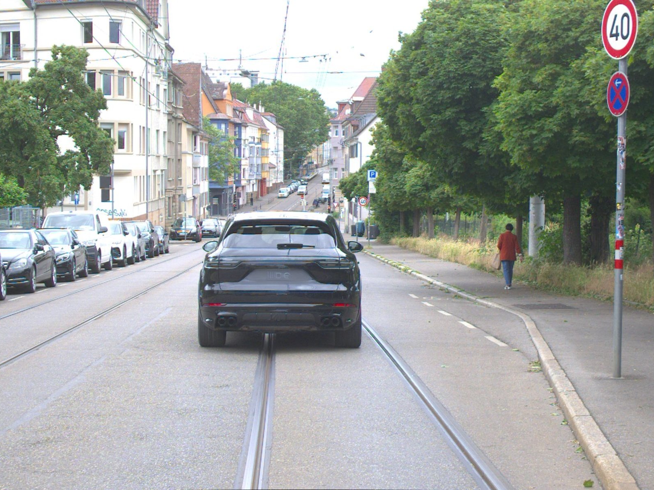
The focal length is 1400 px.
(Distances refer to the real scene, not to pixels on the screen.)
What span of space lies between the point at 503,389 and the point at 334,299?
303cm

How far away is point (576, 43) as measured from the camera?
78.0ft

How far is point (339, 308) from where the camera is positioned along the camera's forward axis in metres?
16.0

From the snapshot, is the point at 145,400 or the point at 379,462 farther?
the point at 145,400

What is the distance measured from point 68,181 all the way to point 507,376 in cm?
4582

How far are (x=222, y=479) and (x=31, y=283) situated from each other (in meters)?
22.3

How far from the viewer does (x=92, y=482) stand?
8535 millimetres

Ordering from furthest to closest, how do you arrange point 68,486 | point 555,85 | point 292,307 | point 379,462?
point 555,85
point 292,307
point 379,462
point 68,486

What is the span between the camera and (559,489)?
8433 mm

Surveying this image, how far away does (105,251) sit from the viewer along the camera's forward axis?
139 ft

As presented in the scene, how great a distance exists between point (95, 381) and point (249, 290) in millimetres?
2613

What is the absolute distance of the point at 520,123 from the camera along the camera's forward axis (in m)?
24.8

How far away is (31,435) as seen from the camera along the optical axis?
10.3 meters

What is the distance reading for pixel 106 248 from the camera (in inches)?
1682

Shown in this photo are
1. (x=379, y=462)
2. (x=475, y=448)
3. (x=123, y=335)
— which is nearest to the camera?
(x=379, y=462)

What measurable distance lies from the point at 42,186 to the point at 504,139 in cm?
3368

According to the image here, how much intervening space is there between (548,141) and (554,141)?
0.10m

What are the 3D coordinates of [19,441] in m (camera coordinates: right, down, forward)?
(-2.21, 1.41, 10.05)

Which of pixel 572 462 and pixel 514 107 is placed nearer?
pixel 572 462

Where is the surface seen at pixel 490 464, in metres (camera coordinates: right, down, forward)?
(1.07, 1.43, 9.20)

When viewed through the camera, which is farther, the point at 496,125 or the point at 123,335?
the point at 496,125

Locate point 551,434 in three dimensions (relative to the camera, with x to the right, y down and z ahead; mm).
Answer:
(1711, 1434, 10722)

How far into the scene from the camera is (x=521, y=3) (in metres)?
31.0
